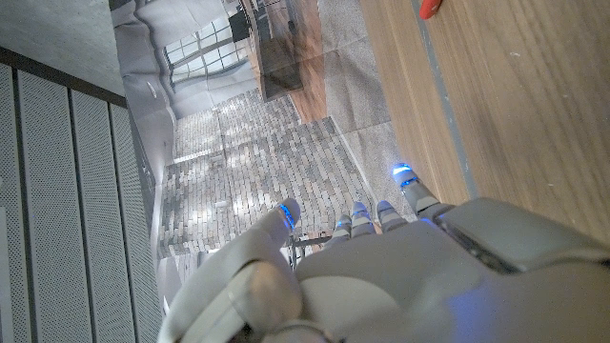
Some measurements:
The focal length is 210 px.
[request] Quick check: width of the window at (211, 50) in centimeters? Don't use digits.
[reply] Fifteen centimetres
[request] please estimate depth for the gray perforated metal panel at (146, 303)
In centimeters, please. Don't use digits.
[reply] One hundred thirty-two centimetres
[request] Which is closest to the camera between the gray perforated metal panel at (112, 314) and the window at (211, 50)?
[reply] The window
